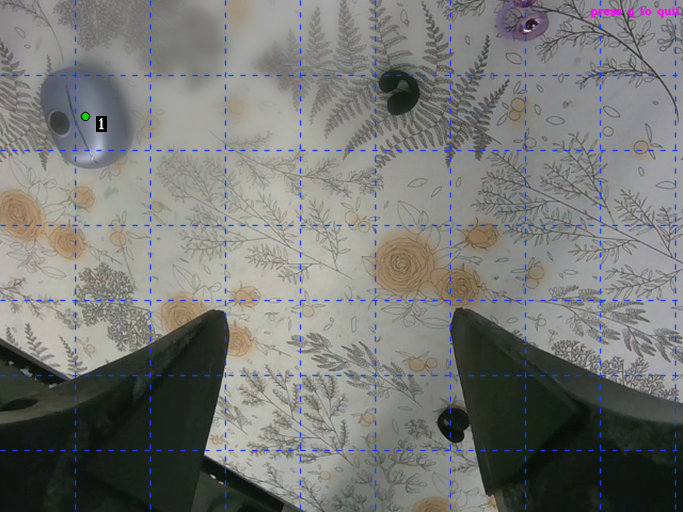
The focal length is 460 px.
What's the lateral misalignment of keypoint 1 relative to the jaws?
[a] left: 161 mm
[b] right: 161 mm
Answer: [a] left: 161 mm
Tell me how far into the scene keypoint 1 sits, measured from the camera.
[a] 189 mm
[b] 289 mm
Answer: [b] 289 mm
